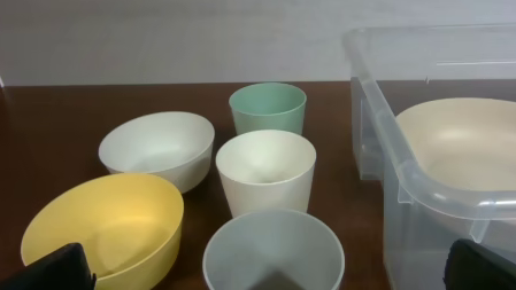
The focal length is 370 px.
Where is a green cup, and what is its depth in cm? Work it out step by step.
Position in the image: (267, 104)
Edge pixels: (231, 109), (304, 107)
Size in the image = sqrt((304 - 231)**2 + (109 - 107)**2) = 73 px
Physical size ~ 7.7 cm
Depth = focal length * physical size / size in the image = 370 * 7.7 / 73 = 39.0 cm
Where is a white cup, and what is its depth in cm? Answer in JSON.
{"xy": [264, 159], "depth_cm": 33.1}
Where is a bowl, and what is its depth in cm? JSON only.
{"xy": [116, 214], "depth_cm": 34.3}
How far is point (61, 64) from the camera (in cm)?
65.3
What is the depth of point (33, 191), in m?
0.407
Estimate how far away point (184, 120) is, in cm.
44.2
